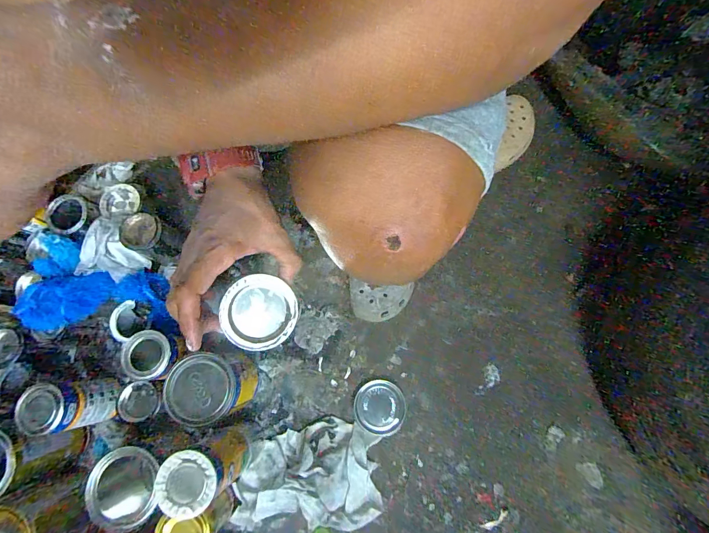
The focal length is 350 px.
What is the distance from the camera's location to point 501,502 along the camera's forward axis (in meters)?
0.57

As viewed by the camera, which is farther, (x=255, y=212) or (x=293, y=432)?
(x=293, y=432)

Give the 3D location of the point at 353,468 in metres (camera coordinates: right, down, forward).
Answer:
(-0.002, 0.330, 0.567)

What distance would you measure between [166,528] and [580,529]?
0.62 m

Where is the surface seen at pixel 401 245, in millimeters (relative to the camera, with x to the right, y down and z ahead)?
(28, -13, 206)

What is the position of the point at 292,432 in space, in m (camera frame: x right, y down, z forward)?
(-0.109, 0.290, 0.608)

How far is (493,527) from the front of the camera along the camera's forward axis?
0.56m

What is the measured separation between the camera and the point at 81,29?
5.01 inches

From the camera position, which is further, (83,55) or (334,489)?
(334,489)

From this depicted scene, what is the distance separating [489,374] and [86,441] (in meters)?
0.71

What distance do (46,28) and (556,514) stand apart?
0.79 m

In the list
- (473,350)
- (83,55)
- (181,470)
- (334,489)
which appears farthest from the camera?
(473,350)

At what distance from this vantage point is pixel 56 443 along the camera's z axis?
558 mm

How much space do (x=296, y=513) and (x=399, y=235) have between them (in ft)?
1.91

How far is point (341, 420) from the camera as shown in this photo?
2.003 ft

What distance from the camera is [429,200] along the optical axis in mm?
196

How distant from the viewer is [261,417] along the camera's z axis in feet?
2.02

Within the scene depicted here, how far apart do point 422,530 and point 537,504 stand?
0.19m

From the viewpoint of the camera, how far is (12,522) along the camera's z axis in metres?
0.48

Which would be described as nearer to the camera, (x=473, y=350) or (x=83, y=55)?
(x=83, y=55)

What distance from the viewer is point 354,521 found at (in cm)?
55.4

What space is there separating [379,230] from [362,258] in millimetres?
28

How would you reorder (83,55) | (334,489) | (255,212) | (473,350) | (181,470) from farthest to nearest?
(473,350) > (334,489) > (181,470) > (255,212) > (83,55)
